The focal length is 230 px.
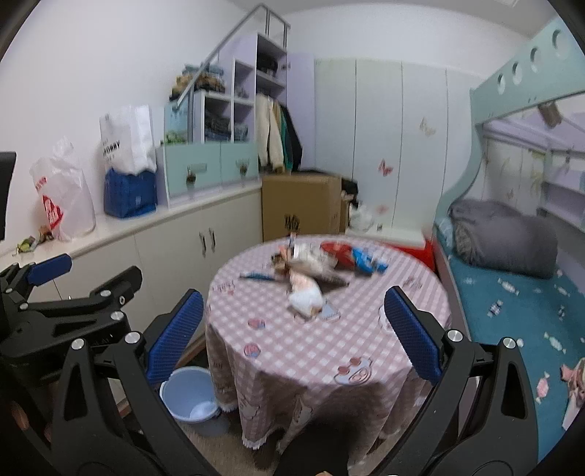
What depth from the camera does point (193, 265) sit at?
99.9cm

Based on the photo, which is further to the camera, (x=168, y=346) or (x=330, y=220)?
(x=330, y=220)

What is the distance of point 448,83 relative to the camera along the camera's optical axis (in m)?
1.242

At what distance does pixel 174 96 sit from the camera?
108.0 centimetres

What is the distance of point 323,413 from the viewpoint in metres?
0.290

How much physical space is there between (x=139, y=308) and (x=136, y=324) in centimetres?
7.6

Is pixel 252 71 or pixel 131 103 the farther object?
pixel 252 71

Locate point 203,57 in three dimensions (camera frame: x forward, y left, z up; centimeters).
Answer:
(124.0, 67.5, 126.3)

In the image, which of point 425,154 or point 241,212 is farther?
point 425,154

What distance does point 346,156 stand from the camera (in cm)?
181.0

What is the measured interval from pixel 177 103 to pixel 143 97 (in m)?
0.351

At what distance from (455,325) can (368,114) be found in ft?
5.327

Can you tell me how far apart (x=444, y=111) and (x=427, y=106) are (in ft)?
0.513

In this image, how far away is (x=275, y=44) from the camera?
1.416m

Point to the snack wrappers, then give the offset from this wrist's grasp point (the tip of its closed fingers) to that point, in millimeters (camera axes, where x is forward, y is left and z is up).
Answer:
(318,264), offset (320, -47, -39)

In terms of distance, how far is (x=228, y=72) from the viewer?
114.3cm

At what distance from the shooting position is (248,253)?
66.3 centimetres

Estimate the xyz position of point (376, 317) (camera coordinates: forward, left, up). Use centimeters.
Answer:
(38.7, -15.7, -17.4)
